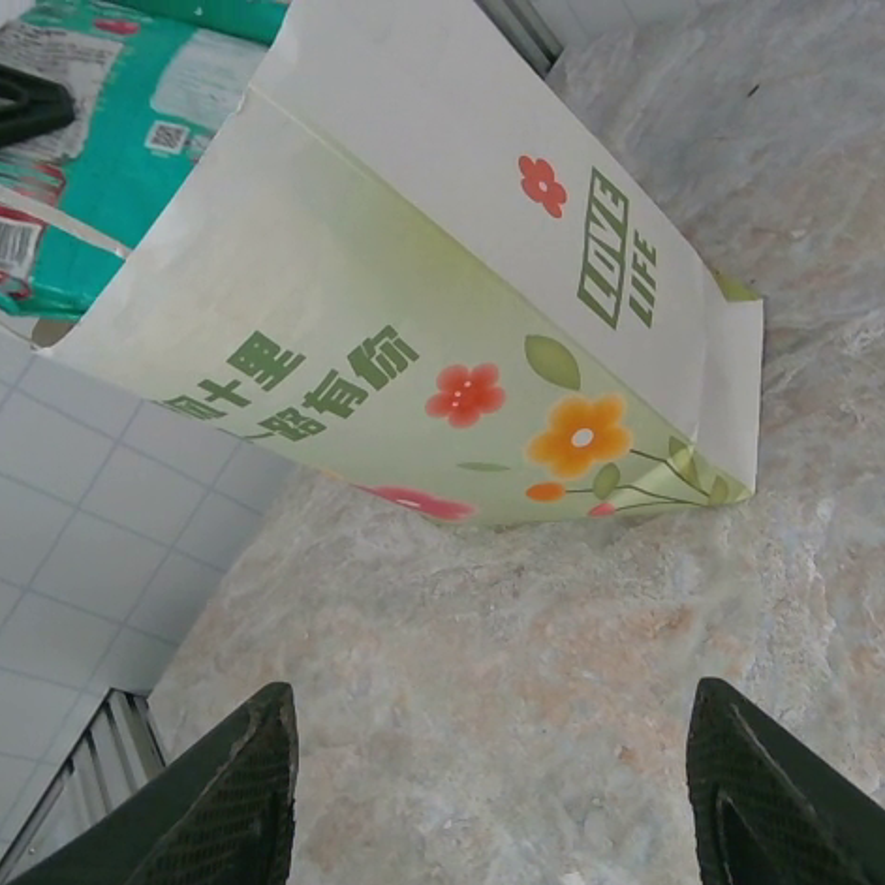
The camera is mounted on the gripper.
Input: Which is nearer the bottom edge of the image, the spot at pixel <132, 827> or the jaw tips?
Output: The spot at pixel <132, 827>
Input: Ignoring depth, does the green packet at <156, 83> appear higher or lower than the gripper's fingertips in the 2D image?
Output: Higher
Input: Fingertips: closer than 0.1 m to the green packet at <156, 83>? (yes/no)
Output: No
